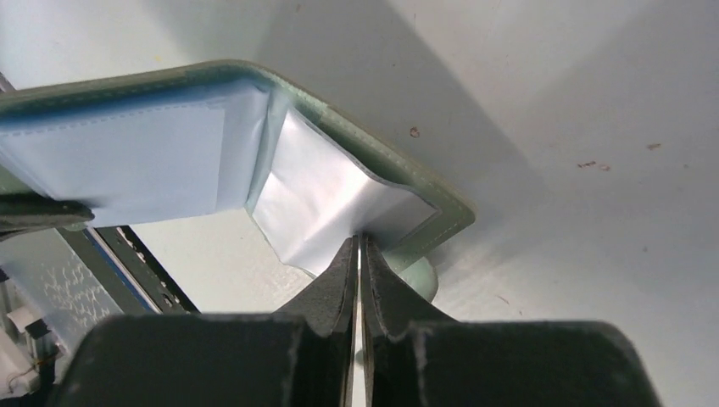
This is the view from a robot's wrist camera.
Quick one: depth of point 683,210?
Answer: 10.2 centimetres, roughly.
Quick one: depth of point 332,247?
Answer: 15.0 centimetres, roughly.
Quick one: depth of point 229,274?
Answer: 24.7 centimetres, roughly.
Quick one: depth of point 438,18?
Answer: 11.5 centimetres, roughly.
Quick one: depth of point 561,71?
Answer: 10.3 centimetres, roughly.
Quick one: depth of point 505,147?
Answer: 12.0 centimetres, roughly.
